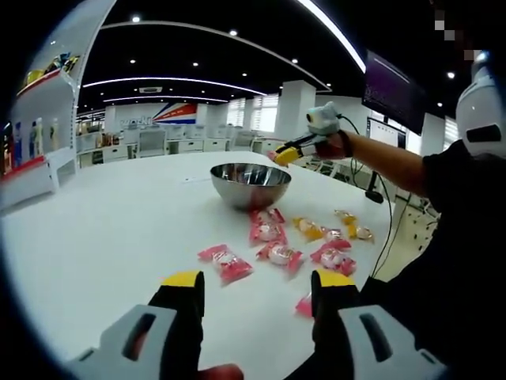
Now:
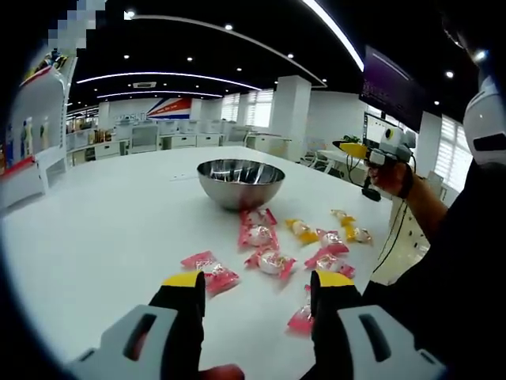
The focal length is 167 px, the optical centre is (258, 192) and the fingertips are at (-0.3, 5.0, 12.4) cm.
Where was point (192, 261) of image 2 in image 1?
[208, 253]
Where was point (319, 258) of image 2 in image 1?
[323, 252]
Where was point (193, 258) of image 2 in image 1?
[209, 250]
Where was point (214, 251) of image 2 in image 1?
[229, 244]
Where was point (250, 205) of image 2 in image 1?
[260, 205]
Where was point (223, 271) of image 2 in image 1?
[237, 261]
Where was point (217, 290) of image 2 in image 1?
[232, 278]
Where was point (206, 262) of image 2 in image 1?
[222, 253]
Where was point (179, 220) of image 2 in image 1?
[193, 218]
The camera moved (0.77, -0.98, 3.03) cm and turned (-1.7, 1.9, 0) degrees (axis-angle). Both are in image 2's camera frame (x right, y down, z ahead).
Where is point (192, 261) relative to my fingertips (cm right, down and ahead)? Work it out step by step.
In image 1: (208, 253)
Lens distortion: too large to triangulate
Estimated depth: about 21.0 cm
Right of the camera: about -9.4 cm
Down from the camera: about 9.7 cm
From the fingertips = (right, down, depth) - fingertips = (-9.4, 9.7, 21.0) - (-0.3, 5.0, 12.4) = (-9.1, 4.7, 8.6) cm
If I closed now, would that point be between the fingertips? no
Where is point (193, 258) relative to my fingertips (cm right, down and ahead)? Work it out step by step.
In image 1: (209, 250)
Lens distortion: too large to triangulate
Estimated depth: about 21.6 cm
Right of the camera: about -9.5 cm
Down from the camera: about 9.5 cm
From the fingertips = (right, down, depth) - fingertips = (-9.5, 9.5, 21.6) - (-0.3, 5.0, 12.4) = (-9.2, 4.5, 9.2) cm
If I closed now, would that point be between the fingertips? no
